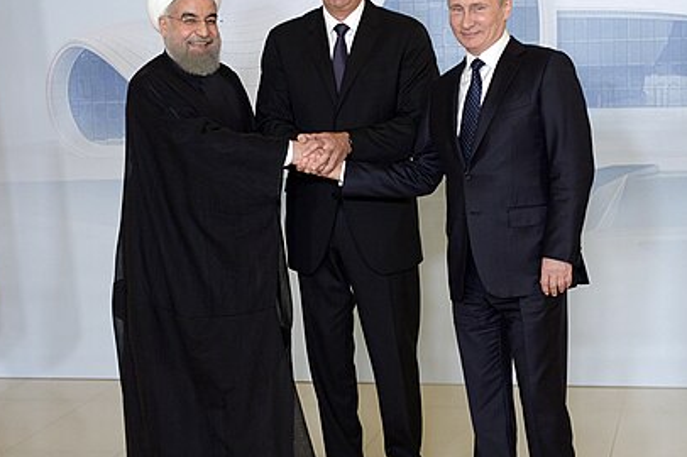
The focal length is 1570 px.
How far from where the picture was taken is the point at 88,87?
6.54 meters

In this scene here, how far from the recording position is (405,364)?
459cm

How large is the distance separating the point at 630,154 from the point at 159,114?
227 centimetres

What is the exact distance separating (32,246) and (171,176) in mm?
2375

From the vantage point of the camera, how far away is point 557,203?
158 inches

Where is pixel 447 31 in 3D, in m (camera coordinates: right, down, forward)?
(0.41, -0.77, 6.15)

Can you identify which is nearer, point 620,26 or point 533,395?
point 533,395

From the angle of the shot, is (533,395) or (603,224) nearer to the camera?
(533,395)

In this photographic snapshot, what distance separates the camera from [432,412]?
19.2 feet

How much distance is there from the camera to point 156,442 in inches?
178

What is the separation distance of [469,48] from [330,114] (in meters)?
0.60

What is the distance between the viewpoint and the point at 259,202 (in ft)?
14.6

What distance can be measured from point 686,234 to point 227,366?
227 cm

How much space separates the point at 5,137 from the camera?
6630 mm

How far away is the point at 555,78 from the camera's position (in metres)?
4.02

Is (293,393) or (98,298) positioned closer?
(293,393)

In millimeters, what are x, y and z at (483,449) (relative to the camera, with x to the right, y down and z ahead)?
(384, 608, 4310)

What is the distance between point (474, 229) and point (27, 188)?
3.02 m

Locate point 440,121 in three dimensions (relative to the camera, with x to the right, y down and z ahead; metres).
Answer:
(0.26, -0.29, 4.25)

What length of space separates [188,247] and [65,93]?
2.30m

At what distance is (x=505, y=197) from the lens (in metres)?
4.09
